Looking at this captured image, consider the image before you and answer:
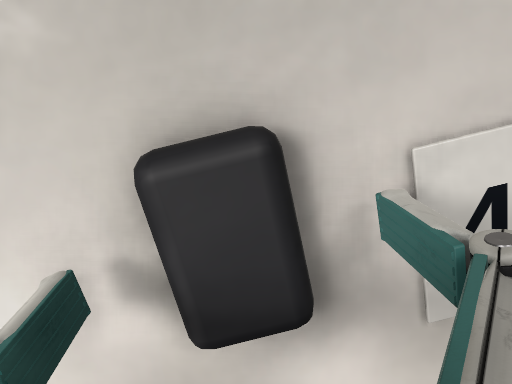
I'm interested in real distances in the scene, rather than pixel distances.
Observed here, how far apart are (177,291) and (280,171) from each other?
0.076 meters

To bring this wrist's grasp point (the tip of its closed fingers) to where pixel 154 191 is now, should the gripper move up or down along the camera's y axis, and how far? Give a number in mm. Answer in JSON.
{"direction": "up", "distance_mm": 29}

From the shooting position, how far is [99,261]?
18.8 cm

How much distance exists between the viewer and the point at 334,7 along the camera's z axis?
0.160m

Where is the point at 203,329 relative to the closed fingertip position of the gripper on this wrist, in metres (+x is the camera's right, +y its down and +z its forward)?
(-0.014, 0.039, 0.006)

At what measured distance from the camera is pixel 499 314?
0.089m

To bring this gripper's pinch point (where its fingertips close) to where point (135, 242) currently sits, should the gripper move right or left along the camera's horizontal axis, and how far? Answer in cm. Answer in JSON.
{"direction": "left", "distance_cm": 5.1}

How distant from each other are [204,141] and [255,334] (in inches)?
3.94

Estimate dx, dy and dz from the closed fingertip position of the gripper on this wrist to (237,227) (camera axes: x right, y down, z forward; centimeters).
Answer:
(0.4, -1.3, -0.9)

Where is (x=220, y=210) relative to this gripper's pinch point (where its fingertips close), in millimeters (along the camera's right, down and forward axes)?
(-4, -21, -12)

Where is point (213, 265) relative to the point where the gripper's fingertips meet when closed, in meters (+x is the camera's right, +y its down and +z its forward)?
(-0.008, 0.005, -0.004)

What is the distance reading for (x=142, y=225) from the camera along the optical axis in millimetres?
184

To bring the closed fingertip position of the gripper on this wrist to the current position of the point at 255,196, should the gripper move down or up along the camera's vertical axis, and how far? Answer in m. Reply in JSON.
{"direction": "up", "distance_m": 0.027}

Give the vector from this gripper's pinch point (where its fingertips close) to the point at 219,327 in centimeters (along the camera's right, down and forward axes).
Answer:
(-0.6, 3.8, 0.6)

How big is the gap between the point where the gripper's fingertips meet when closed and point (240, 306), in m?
0.028

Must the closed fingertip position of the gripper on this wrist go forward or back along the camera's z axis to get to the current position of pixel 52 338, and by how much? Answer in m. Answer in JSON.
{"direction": "back", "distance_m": 0.031}

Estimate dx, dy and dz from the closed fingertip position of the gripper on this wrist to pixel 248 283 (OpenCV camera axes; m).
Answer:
(0.008, 0.015, 0.000)

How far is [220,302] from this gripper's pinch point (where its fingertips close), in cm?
2.5

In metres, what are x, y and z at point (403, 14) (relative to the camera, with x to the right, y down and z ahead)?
(0.068, -0.082, 0.164)

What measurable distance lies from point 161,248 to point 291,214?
0.205 ft
